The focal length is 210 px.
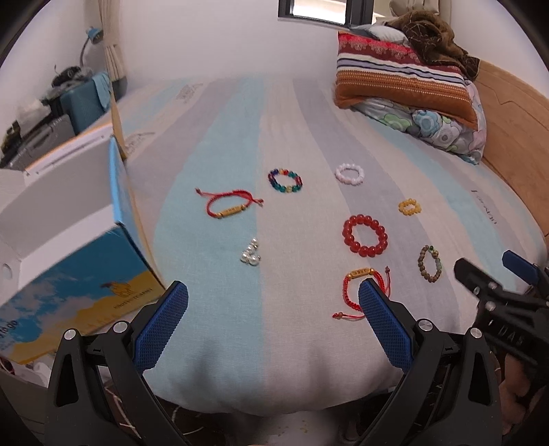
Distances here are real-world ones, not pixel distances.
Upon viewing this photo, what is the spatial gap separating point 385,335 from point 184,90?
118.8 centimetres

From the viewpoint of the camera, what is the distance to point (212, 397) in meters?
0.149

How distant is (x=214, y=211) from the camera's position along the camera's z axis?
30.3cm

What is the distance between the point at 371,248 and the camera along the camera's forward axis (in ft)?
0.889

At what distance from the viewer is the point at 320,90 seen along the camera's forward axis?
0.918 meters

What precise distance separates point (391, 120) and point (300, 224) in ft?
2.575

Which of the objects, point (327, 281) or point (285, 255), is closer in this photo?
point (327, 281)

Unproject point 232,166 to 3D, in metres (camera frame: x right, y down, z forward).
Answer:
(-0.078, -0.114, 0.393)

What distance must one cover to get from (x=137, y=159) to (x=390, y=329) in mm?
547

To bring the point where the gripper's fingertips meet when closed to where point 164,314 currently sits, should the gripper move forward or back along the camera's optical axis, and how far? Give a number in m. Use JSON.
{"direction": "back", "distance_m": 0.051}

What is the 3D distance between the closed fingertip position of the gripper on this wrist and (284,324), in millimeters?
104

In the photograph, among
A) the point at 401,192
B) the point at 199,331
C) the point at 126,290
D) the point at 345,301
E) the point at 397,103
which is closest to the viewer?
the point at 126,290

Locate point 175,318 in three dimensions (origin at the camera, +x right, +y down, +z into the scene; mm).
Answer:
(-48, 46, 89)

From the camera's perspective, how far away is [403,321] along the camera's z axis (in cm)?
6.8

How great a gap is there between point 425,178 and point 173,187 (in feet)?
1.924

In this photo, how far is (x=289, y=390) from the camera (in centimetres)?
15.9

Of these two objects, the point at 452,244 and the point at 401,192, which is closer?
the point at 452,244

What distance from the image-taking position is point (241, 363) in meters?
0.176

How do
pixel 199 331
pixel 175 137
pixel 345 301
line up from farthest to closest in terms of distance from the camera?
pixel 175 137 → pixel 345 301 → pixel 199 331

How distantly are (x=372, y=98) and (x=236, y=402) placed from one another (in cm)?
102.4

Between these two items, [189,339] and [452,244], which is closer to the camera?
[189,339]

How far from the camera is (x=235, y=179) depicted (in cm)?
35.9

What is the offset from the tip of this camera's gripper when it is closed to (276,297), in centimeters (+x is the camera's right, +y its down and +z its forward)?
(0.5, 4.5, 9.6)

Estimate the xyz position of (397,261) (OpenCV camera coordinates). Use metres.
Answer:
(0.182, 0.053, 0.267)

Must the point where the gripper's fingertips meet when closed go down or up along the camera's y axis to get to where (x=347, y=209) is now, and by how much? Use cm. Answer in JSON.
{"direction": "up", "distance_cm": 6.1}

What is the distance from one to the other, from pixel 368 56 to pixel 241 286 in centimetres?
103.4

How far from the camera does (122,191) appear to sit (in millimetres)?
188
